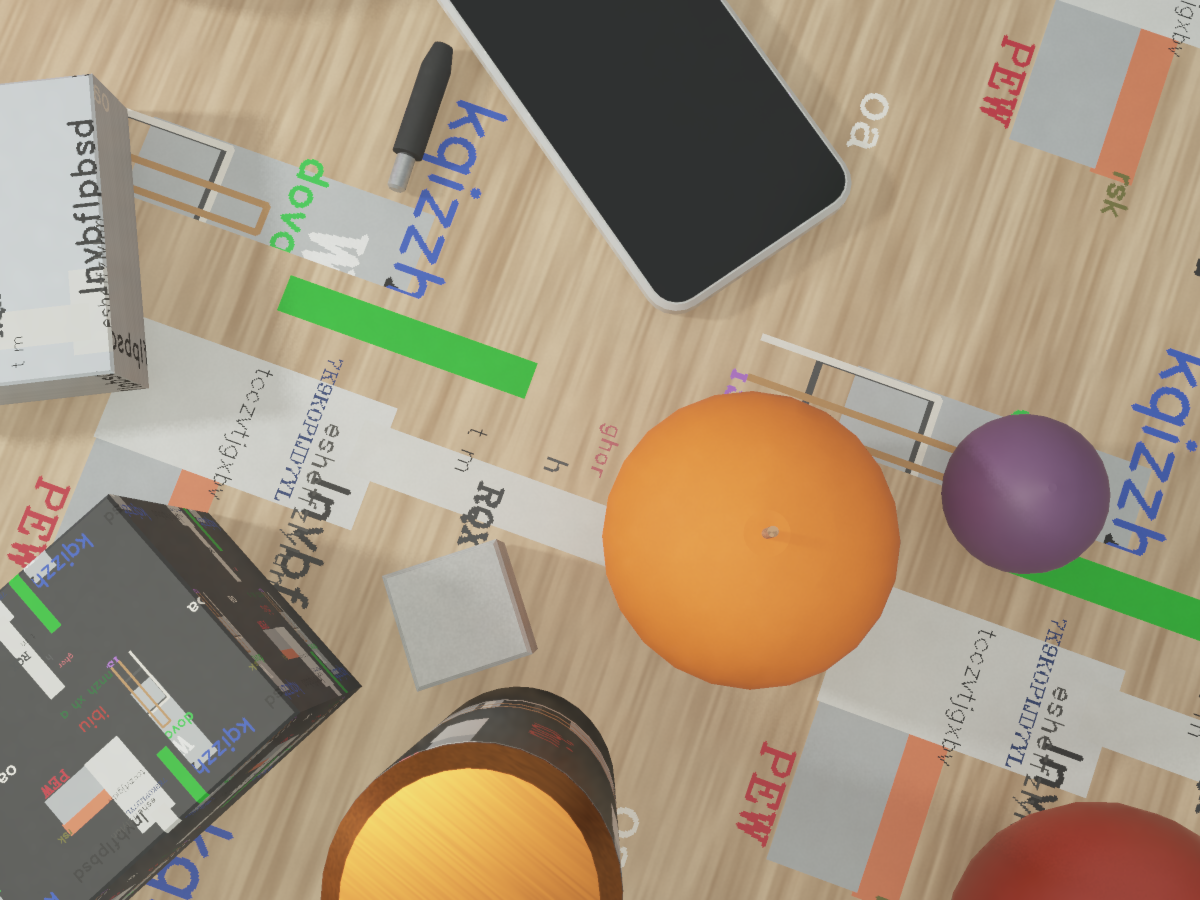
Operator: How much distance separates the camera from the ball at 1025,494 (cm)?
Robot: That's 31.7 cm.
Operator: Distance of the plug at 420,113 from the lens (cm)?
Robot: Around 36.2 cm.
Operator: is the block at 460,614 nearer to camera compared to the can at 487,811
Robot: No.
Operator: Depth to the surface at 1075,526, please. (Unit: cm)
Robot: It's about 31.9 cm away.
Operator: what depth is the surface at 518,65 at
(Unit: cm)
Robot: I'd say 36.4 cm.
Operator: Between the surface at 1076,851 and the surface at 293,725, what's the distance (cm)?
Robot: Roughly 18.5 cm in a straight line.
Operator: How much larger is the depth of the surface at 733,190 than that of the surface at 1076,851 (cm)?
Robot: The gap is 6.5 cm.
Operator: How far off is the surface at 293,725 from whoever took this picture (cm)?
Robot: Maybe 29.3 cm.
